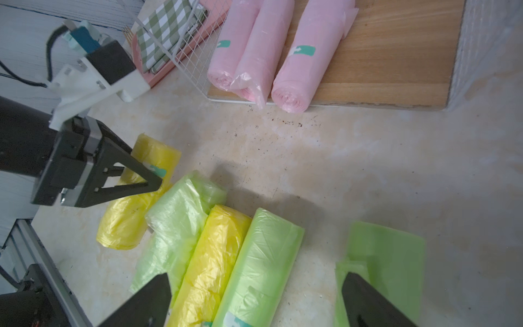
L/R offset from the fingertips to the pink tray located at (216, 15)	Left by 84 millimeters.
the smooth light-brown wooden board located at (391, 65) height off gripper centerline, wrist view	Up by 97 millimeters.
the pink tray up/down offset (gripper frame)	Up by 186 millimeters.
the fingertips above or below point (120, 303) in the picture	Above.
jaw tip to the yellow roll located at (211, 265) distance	95 millimeters.
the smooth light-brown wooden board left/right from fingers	Right by 136 millimeters.
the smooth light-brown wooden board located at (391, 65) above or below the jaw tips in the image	Above.
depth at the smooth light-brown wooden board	189 millimeters.
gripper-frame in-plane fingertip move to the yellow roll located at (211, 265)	Left by 45 millimeters, then down by 62 millimeters.
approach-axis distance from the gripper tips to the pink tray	385 millimeters.
